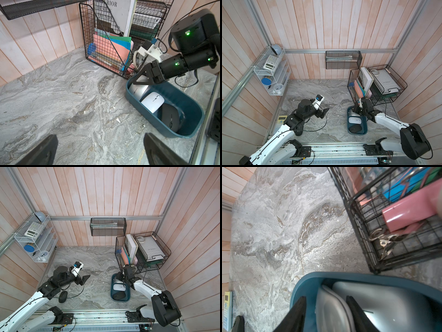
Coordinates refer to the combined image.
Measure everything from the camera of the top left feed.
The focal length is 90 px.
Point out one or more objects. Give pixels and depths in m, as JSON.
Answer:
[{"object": "silver mouse", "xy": [138, 90], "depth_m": 0.390}]

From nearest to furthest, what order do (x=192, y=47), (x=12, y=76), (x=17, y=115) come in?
(x=192, y=47), (x=17, y=115), (x=12, y=76)

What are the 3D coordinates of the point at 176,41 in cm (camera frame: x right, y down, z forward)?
(15.9, -9.2, 24.5)

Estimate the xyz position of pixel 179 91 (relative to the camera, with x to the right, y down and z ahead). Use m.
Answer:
(0.261, 0.031, 0.380)

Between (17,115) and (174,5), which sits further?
(174,5)

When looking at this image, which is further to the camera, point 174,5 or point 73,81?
point 174,5

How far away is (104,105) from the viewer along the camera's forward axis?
1.226ft

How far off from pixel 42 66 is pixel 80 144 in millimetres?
422

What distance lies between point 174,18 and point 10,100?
0.920m

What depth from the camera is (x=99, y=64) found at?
0.509 meters

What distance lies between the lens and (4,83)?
1.298 feet

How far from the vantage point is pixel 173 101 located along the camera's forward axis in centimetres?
41.0

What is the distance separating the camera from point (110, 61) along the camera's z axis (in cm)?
49.2

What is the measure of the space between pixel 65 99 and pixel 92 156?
0.710 ft

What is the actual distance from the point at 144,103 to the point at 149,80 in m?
0.104

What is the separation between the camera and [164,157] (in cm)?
7.1

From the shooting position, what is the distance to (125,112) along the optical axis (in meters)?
0.369

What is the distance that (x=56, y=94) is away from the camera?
1.246 feet
